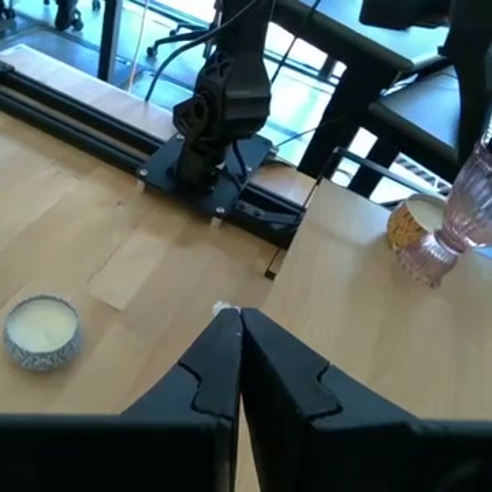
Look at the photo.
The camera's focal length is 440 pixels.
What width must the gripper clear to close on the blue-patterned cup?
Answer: 2.4 inches.
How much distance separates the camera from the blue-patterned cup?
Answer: 14.4 inches.
